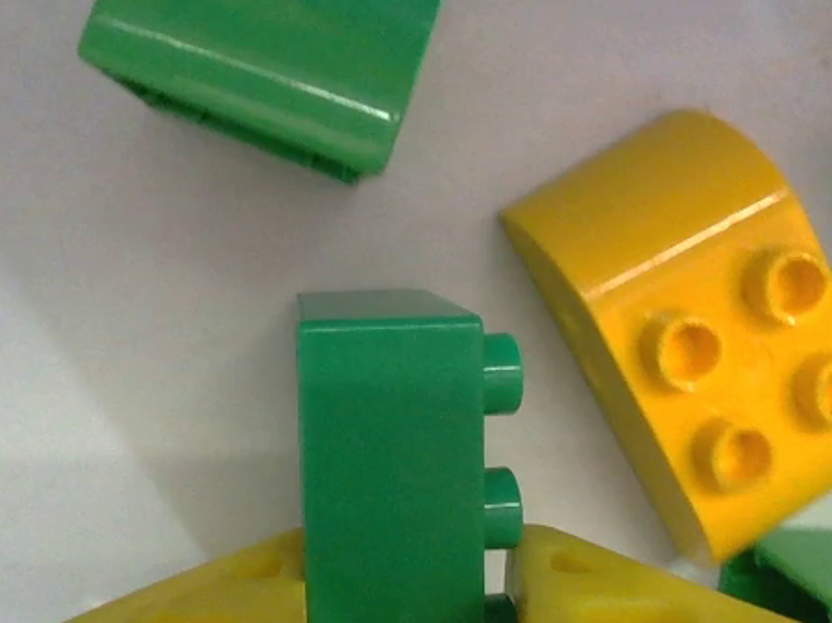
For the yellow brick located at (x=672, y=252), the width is 3.4 cm.
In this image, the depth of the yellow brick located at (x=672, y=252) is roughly 9.1 cm.
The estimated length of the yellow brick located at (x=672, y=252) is 5.7 cm.
